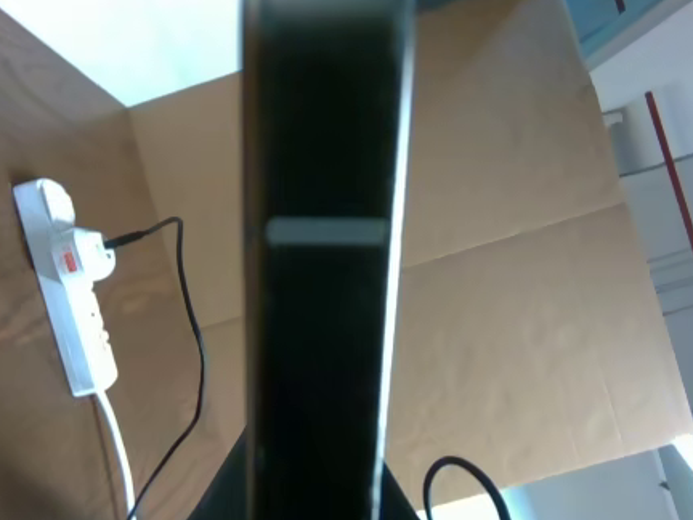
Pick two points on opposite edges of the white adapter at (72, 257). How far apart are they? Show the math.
Physical span ≈ 20.5 cm
Opposite edges: (49, 180), (111, 385)
Span in the image = √((111 - 49)² + (385 - 180)²) = 214 px
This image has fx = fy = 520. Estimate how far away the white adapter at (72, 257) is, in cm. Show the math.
Depth = focal length · physical span / span in the image = 520 · 20.5 / 214 = 49.8 cm
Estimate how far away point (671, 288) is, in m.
2.82
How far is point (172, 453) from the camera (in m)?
0.68
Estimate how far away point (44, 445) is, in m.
0.42
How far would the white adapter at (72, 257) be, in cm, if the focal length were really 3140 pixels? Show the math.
Depth = focal length · physical span / span in the image = 3140 · 20.5 / 214 = 300.8 cm
